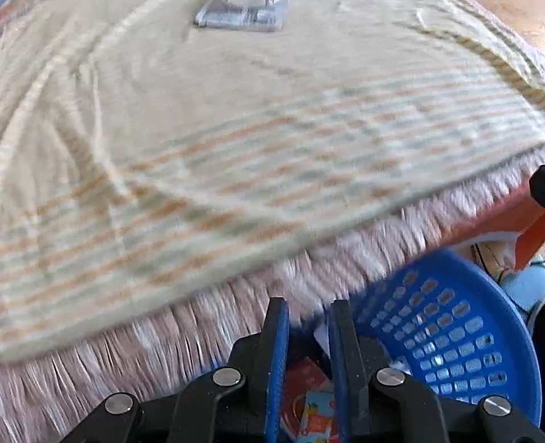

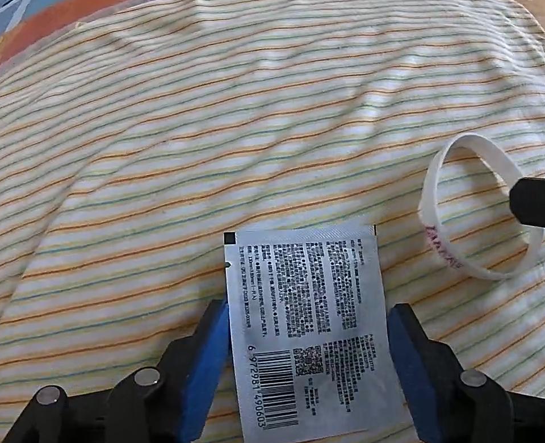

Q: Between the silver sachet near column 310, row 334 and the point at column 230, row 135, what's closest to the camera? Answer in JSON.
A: {"value": "silver sachet near column 310, row 334"}
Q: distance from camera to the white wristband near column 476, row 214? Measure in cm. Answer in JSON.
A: {"value_cm": 13.8}
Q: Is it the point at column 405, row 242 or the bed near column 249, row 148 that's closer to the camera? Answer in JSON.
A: {"value": "point at column 405, row 242"}
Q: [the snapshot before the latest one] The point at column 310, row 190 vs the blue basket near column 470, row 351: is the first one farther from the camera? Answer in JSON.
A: {"value": false}
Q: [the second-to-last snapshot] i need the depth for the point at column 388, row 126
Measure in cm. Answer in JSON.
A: {"value_cm": 21.7}
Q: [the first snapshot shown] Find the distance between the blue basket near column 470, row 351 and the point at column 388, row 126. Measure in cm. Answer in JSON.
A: {"value_cm": 20.8}
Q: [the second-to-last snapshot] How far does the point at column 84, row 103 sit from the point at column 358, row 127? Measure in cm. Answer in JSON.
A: {"value_cm": 20.1}
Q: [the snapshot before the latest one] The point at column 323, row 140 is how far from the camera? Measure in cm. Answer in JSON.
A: {"value_cm": 21.0}
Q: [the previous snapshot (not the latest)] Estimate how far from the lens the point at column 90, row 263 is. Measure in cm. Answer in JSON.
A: {"value_cm": 17.5}
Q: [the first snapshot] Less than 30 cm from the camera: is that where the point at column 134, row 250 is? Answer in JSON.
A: {"value": true}
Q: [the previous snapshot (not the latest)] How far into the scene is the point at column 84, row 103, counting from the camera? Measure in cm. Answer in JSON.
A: {"value_cm": 22.7}
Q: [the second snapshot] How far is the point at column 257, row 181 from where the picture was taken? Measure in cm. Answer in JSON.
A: {"value_cm": 14.8}
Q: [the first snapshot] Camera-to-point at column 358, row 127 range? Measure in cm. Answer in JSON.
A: {"value_cm": 21.6}
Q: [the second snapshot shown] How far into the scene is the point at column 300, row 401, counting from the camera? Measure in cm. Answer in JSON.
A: {"value_cm": 11.0}
